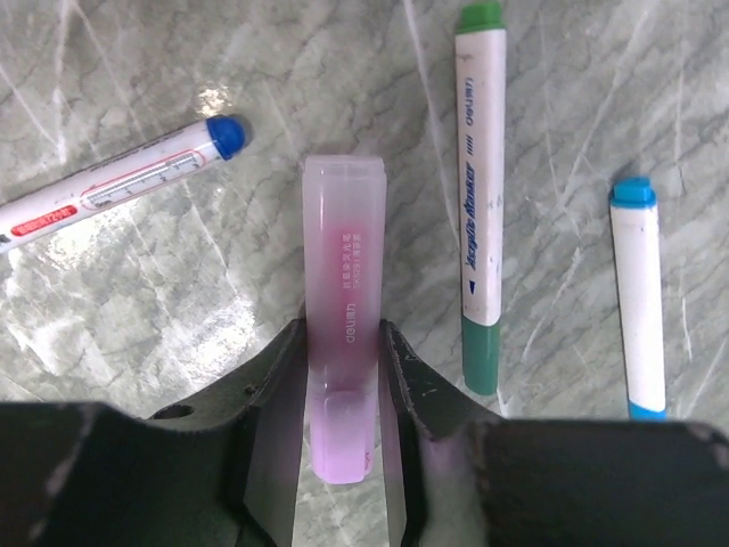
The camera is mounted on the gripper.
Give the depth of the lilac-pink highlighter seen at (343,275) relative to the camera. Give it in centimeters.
That's 13.1 cm.
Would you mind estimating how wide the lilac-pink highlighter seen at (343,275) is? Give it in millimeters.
It measures about 23 mm.
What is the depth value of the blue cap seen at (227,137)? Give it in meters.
Approximately 0.116 m.
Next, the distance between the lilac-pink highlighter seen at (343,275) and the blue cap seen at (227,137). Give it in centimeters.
About 4.9 cm.
